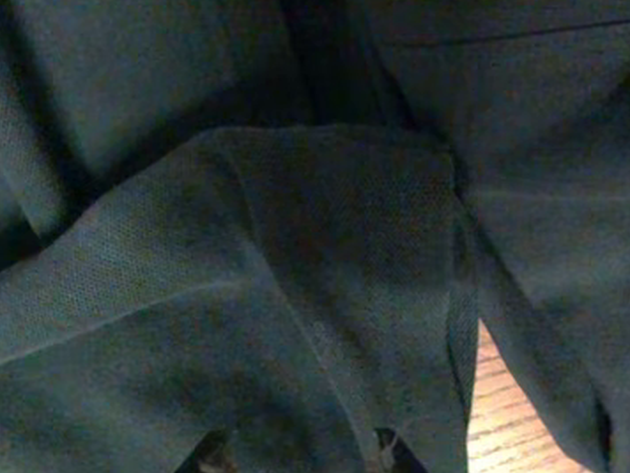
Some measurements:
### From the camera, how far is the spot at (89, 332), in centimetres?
14.3cm

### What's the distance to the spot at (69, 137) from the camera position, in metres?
0.136m

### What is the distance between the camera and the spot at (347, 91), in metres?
0.132m

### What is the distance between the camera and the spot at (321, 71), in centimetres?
13.2cm

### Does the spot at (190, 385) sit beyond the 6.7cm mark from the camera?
Yes

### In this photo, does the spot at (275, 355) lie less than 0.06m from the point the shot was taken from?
No

